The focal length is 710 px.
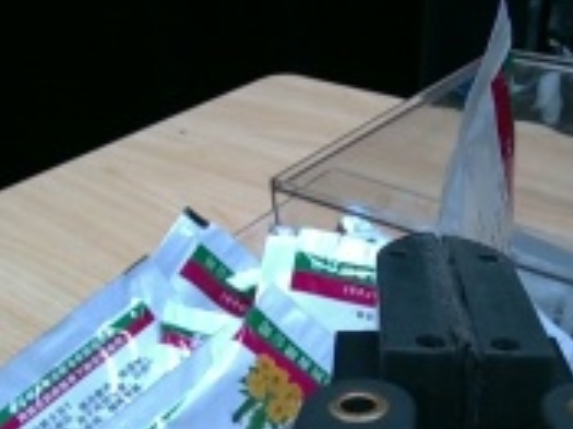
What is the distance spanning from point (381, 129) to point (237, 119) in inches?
12.65

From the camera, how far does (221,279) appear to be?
0.247 metres

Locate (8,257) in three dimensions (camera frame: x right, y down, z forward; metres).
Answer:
(-0.169, 0.028, 0.463)

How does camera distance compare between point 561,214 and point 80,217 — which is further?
point 80,217

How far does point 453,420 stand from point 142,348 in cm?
15.5

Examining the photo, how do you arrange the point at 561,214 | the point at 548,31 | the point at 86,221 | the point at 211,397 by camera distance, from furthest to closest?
the point at 548,31, the point at 86,221, the point at 561,214, the point at 211,397

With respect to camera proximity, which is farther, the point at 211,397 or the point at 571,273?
the point at 571,273

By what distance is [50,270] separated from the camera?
445 mm

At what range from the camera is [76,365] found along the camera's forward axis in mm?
214

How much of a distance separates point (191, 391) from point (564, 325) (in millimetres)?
131

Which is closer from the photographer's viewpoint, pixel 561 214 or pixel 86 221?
pixel 561 214

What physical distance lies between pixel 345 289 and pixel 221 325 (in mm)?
40

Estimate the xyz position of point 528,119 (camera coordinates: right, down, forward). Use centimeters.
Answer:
(13.5, -5.3, 38.6)

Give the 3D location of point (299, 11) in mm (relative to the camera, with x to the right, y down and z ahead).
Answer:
(30, -384, 1398)

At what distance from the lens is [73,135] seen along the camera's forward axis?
111.7 cm

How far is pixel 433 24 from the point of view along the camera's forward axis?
142.4 cm

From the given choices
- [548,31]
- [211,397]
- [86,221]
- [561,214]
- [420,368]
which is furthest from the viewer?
[548,31]

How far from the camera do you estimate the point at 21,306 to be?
16.33 inches

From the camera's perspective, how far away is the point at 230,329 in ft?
0.675

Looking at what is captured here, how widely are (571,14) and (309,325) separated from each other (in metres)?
1.816

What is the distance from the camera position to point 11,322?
0.403 meters

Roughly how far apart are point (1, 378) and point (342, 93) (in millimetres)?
502

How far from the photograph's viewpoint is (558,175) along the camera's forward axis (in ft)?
1.264
